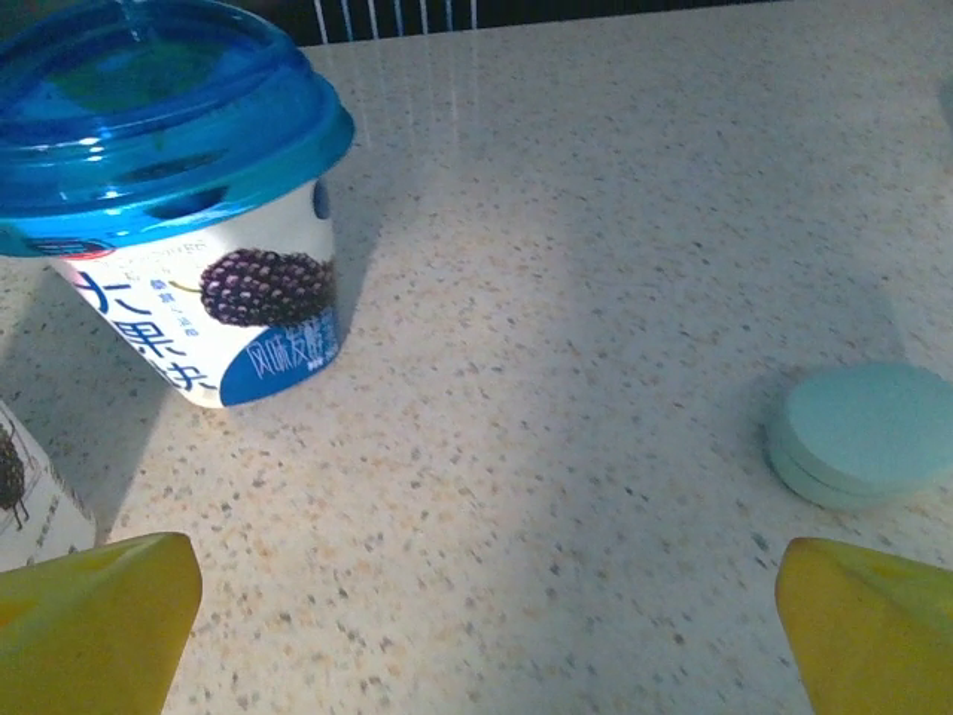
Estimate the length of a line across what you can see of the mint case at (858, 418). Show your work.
Actual span ≈ 4.6 cm
Opposite edges: (858, 365), (858, 508)
Span in the image = 508 - 365 = 143 px
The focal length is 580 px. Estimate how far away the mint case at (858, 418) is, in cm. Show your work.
Distance = focal length * actual span / span in the image = 580 * 4.6 / 143 = 18.7 cm
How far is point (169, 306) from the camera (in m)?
0.165
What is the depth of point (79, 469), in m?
0.201
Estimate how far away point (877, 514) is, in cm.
18.3
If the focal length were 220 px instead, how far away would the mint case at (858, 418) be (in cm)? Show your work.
Distance = focal length * actual span / span in the image = 220 * 4.6 / 143 = 7.1 cm
